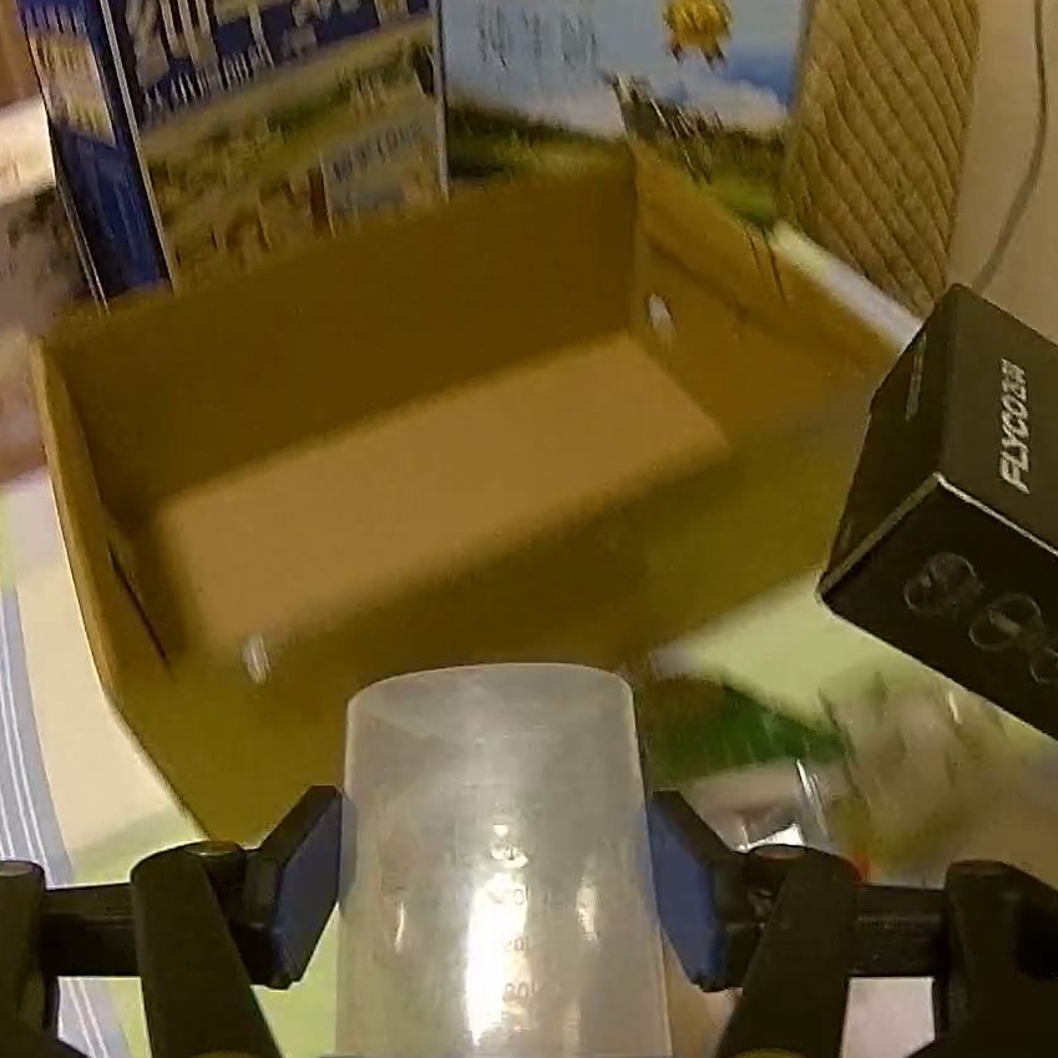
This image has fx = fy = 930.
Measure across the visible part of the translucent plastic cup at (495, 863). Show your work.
Actual span ≈ 4.8 cm
Endpoints: (344, 863), (648, 863)
Span in the image = 648 - 344 = 304 px
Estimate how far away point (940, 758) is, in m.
0.36
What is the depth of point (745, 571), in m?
0.40
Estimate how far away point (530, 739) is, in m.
0.15
